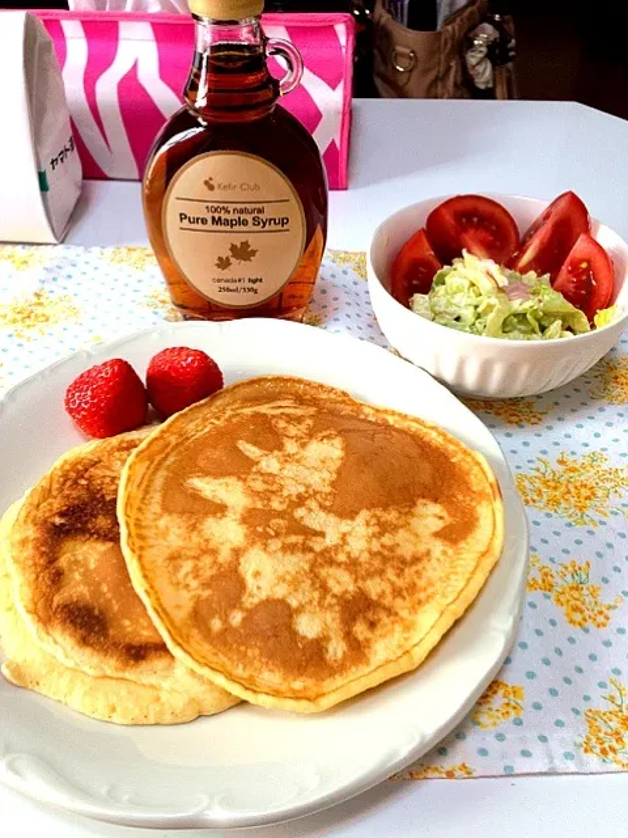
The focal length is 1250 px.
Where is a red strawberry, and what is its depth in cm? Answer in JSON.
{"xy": [107, 400], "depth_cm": 53.2}
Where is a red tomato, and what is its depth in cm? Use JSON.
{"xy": [472, 229], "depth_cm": 61.7}
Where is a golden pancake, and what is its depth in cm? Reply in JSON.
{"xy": [304, 538], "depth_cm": 47.9}
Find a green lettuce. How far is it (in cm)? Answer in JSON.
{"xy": [497, 301], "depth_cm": 57.0}
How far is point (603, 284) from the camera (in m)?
0.585
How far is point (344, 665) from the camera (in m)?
0.451
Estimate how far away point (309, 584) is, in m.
0.467
